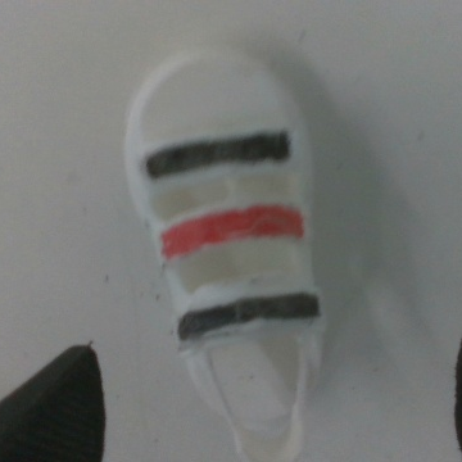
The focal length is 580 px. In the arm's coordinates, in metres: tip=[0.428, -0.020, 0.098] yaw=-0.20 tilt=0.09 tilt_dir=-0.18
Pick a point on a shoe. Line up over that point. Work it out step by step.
Shoe: at (231, 277)
Going straight down, the gripper lands at: (264, 269)
Offset right in the picture ≈ -0.010 m
Offset up in the picture ≈ -0.002 m
Picture right, in the arm's axes = (cos(yaw), sin(yaw)) = (cos(-0.20), sin(-0.20)) = (0.980, -0.199)
Picture up, in the arm's axes = (-sin(yaw), cos(yaw)) = (0.199, 0.980)
Move = offset right × picture right + offset up × picture up = -0.010 × (0.980, -0.199) + (-0.002) × (0.199, 0.980) = (-0.010, 0.000) m
Goal = tip + move = (0.428, -0.020) + (-0.010, 0.000) = (0.418, -0.020) m
Length of the move = √((-0.010)² + 0.000²) = 0.010 m
Lined up before the move (within 0.02 m)? 0.010 < 0.02, so yes
